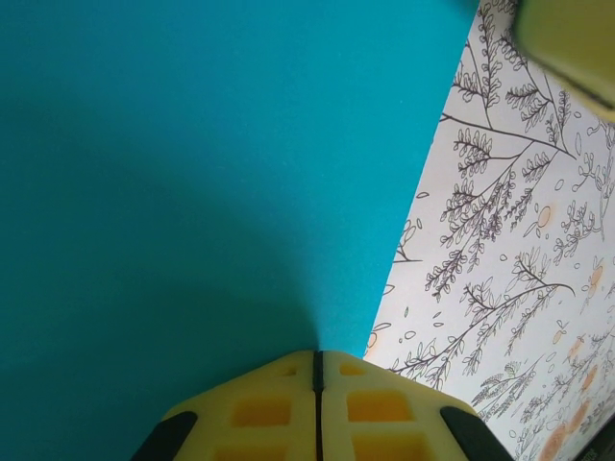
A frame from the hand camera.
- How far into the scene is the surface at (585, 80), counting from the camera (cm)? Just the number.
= 5.4
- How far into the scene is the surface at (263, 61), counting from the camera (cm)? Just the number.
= 6.6
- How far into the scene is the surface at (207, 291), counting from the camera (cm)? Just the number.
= 7.2
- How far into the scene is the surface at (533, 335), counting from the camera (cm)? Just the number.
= 17.8
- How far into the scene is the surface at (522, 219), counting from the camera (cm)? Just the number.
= 13.7
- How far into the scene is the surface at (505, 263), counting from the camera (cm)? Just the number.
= 14.0
